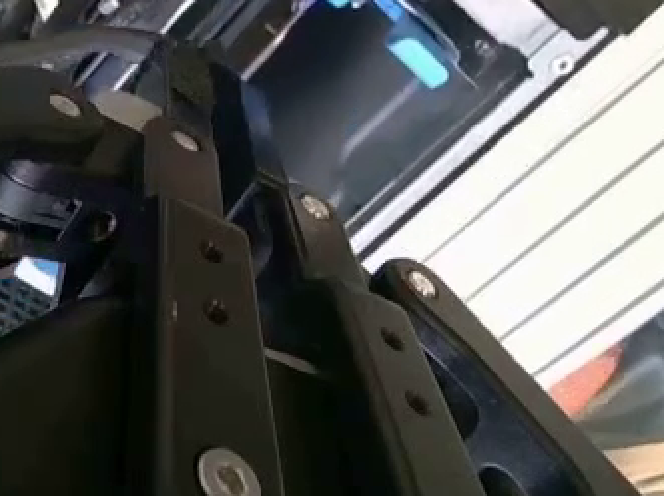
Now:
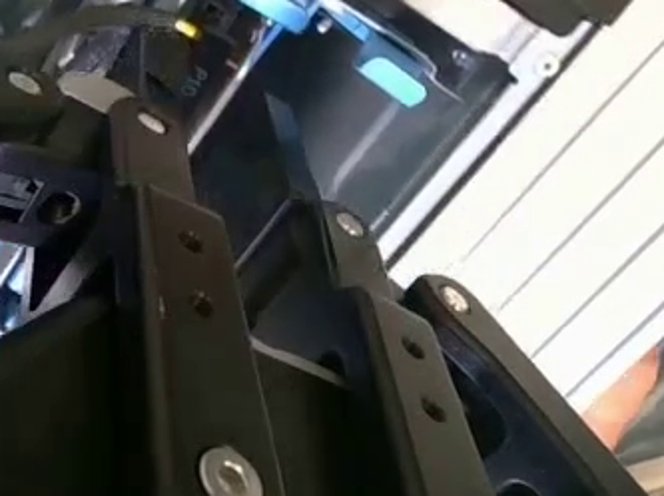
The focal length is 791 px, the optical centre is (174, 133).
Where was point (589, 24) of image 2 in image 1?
[606, 31]
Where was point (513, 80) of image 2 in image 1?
[529, 74]
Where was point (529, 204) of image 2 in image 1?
[517, 195]
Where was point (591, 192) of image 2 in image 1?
[578, 191]
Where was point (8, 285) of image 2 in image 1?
hidden
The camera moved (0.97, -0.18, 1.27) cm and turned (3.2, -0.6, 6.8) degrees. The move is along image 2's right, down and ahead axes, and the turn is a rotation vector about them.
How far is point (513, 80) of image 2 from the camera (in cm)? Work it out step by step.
Match in image 1: (529, 74)
Lens distortion: small
With the camera's turn undone = (529, 74) rotated by (-3.2, 0.6, -6.8) degrees = (531, 76)
Parallax in x = 531 - 513 = 18 px
Pixels from centre = 531 - 174 = 357 px
Depth = (focal length * move right - pixels from centre * move ahead) / parallax = (791 * 0.97 - 357 * 1.27) / 18 = (767.27 - 453.39) / 18 = 313.88 / 18 = 17.4 cm
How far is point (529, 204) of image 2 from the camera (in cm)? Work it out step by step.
Match in image 1: (517, 195)
Lens distortion: small
With the camera's turn undone = (517, 195) rotated by (-3.2, 0.6, -6.8) degrees = (536, 198)
Parallax in x = 536 - 529 = 7 px, too small to triangulate
Depth by eye ~ 38.0 cm
